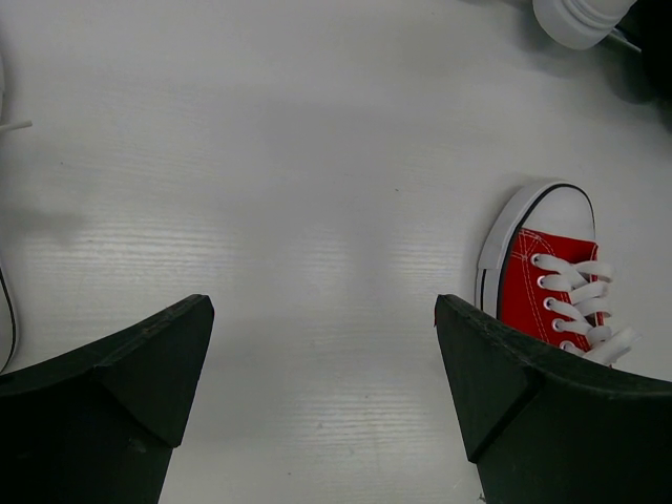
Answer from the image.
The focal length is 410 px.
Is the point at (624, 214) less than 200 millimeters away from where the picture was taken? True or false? false
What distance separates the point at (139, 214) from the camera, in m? 0.261 meters
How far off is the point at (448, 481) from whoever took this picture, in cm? 30.4 centimeters
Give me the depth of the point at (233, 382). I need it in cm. 26.8 centimeters
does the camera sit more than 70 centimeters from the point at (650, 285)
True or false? false
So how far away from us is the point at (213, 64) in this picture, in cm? 28.3 centimeters
